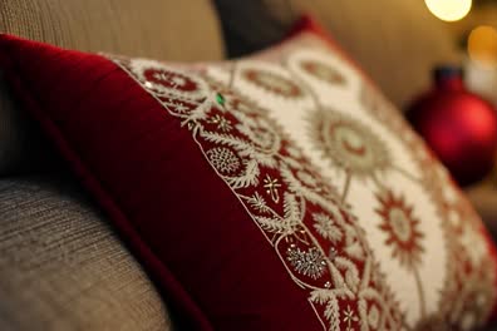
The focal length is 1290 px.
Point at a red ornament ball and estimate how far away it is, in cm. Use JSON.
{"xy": [458, 127], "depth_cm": 110.1}
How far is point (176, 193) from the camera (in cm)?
73.0
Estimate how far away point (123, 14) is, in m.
0.867
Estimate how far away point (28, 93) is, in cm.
75.6
